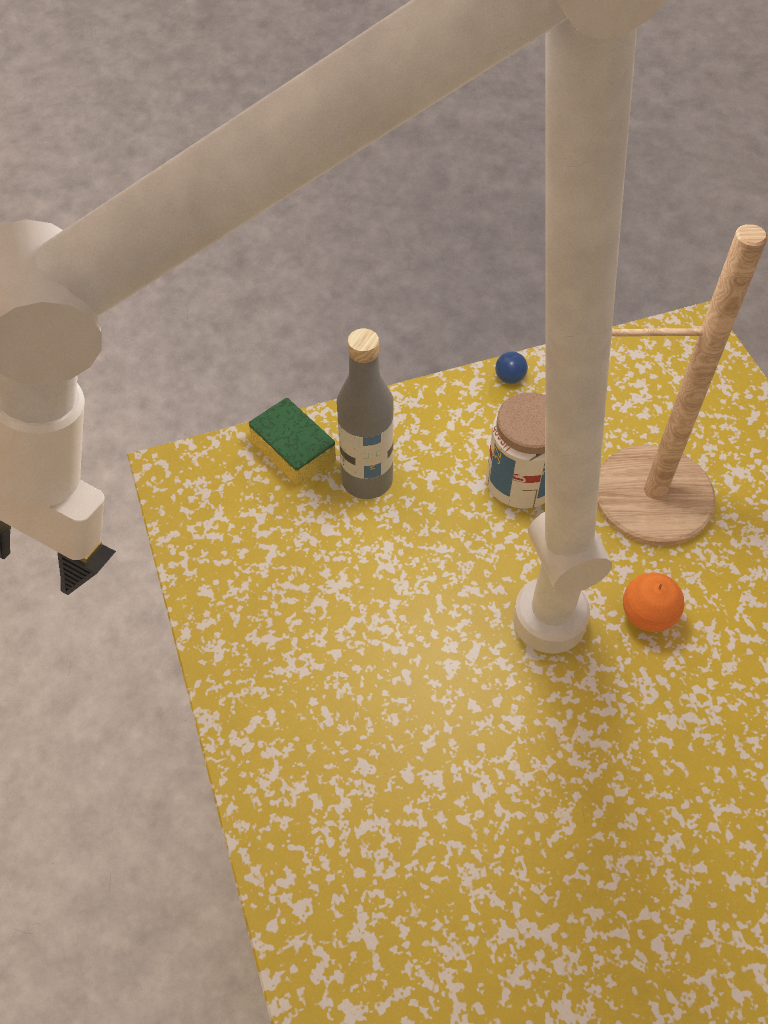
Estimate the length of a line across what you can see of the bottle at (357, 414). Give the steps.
Physical size ≈ 5.8 cm
Opposite edges: (337, 414), (393, 414)
Size in the image = 393 - 337 = 56 px
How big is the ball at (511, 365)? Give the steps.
Physical size ≈ 3.9 cm
Opposite edges: (511, 351), (511, 383)
Size in the image = 383 - 351 = 32 px
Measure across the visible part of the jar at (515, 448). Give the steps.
Physical size ≈ 12.8 cm
Opposite edges: (515, 395), (515, 506)
Size in the image = 506 - 395 = 111 px
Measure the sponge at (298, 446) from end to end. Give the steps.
Physical size ≈ 9.6 cm
Opposite edges: (264, 412), (321, 469)
Size in the image = √((321 - 264)² + (469 - 412)²) = 81 px
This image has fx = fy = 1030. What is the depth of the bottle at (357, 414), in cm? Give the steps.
Depth = focal length × physical size / size in the image = 1030 × 5.8 / 56 = 106.7 cm
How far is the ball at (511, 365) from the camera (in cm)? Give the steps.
Depth = focal length × physical size / size in the image = 1030 × 3.9 / 32 = 125.5 cm
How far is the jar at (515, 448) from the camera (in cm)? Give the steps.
Depth = focal length × physical size / size in the image = 1030 × 12.8 / 111 = 118.8 cm
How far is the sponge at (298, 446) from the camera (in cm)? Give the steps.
Depth = focal length × physical size / size in the image = 1030 × 9.6 / 81 = 122.1 cm
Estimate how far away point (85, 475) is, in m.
2.063
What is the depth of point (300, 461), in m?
1.165
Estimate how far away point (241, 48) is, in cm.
287.9
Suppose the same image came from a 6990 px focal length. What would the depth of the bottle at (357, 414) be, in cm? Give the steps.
Depth = focal length × physical size / size in the image = 6990 × 5.8 / 56 = 724.0 cm
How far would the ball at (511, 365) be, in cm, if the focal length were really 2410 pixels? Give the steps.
Depth = focal length × physical size / size in the image = 2410 × 3.9 / 32 = 293.7 cm
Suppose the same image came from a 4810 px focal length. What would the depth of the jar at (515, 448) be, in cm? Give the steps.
Depth = focal length × physical size / size in the image = 4810 × 12.8 / 111 = 554.7 cm
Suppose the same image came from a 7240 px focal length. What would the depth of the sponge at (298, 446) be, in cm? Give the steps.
Depth = focal length × physical size / size in the image = 7240 × 9.6 / 81 = 858.1 cm
